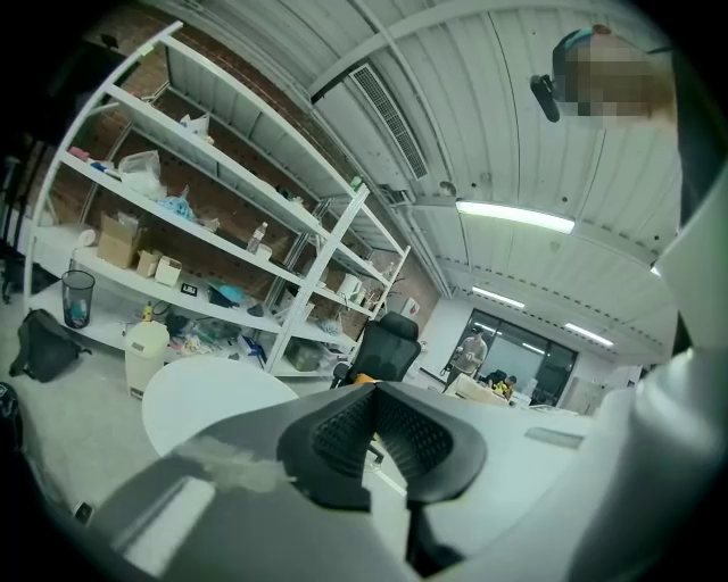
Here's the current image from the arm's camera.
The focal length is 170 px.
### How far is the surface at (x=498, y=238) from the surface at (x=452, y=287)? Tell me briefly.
Best guess: 9.4 ft.

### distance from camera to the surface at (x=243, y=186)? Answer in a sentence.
It's about 3.4 ft away.

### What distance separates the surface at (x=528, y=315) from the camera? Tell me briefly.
12.3 ft.

